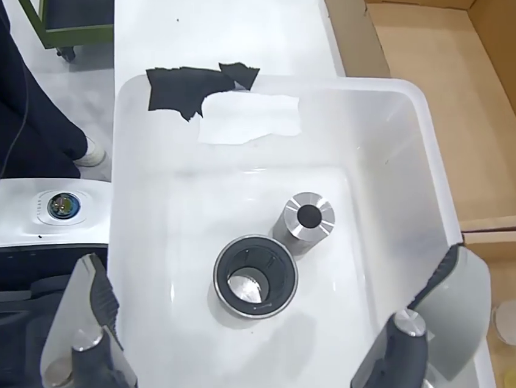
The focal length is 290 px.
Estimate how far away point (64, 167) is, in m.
0.81
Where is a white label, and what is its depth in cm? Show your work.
Location: (253, 117)
Edge pixels: (200, 121), (299, 112)
Apparent size = sqrt((299 - 200)**2 + (121 - 112)**2) = 99 px
Real size ~ 7.1 cm
Distance = focal length * real size / apparent size = 290 * 7.1 / 99 = 20.8 cm
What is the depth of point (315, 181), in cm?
27.4
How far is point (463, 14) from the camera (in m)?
0.36
